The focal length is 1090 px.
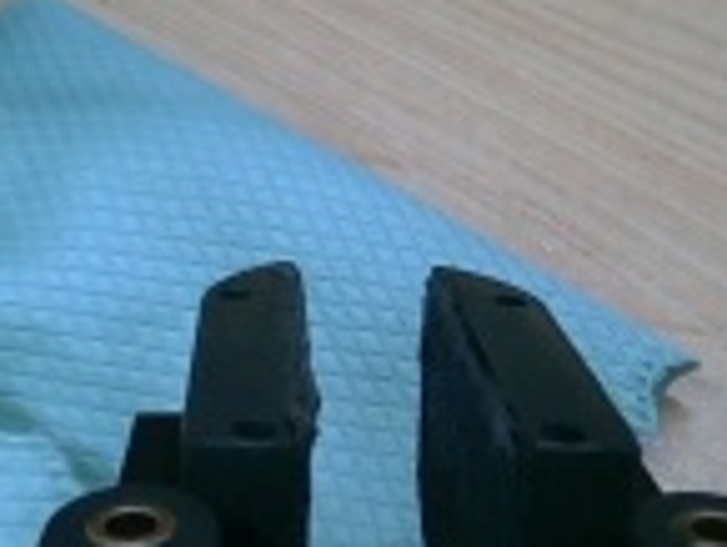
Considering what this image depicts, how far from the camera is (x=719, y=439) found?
0.15 m

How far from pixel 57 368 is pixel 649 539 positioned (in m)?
0.09

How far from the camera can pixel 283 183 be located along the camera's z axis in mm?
165

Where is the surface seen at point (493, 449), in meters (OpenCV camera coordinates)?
(0.009, 0.013, 0.078)

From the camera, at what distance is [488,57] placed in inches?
7.50

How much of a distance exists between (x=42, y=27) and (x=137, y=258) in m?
0.06

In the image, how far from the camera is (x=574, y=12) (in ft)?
0.64

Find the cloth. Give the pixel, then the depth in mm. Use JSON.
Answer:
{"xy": [37, 253], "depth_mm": 155}

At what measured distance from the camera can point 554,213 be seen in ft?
0.56

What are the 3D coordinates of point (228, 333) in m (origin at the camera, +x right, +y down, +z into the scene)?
(-0.011, 0.005, 0.084)

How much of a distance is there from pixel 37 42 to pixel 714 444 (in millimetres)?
125

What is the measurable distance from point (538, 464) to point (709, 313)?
0.09 metres

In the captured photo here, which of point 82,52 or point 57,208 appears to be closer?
point 57,208

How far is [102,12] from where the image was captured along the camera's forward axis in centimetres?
20.3

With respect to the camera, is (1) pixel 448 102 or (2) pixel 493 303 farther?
(1) pixel 448 102

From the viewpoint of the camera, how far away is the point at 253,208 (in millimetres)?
162

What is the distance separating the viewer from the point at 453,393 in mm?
89

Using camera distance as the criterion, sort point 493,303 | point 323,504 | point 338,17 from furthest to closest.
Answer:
point 338,17 → point 323,504 → point 493,303
